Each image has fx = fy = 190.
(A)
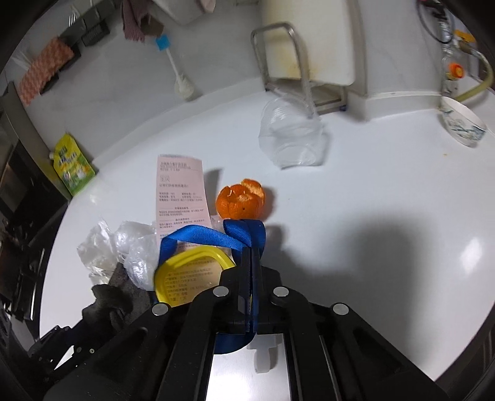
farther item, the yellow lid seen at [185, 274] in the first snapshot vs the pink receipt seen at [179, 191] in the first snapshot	pink receipt
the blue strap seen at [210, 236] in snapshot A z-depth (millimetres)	135
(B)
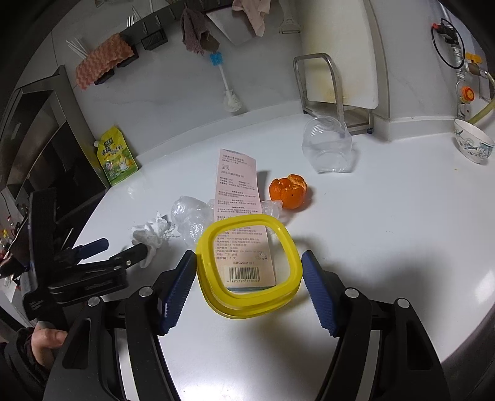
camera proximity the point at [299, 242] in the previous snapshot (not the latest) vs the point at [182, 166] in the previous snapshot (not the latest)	point at [299, 242] in the previous snapshot (not the latest)
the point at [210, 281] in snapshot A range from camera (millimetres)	137
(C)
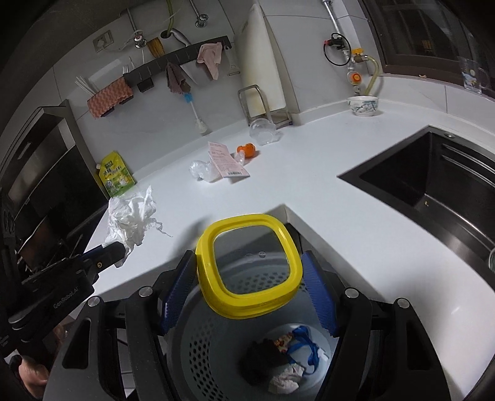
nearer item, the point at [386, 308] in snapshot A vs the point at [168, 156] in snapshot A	point at [386, 308] in snapshot A
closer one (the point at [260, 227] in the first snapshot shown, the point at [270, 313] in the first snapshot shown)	point at [270, 313] in the first snapshot shown
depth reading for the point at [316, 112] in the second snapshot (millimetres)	400
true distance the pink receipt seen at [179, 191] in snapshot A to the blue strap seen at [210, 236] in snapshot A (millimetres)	77
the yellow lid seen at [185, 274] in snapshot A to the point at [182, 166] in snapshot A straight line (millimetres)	117
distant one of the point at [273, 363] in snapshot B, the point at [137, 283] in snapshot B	point at [137, 283] in snapshot B
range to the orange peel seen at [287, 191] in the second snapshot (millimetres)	196
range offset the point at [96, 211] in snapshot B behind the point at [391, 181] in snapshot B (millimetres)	222
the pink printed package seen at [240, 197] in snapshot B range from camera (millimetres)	224
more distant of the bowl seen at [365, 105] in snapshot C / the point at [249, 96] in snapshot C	point at [249, 96] in snapshot C
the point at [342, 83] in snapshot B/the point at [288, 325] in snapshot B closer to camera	point at [288, 325] in snapshot B
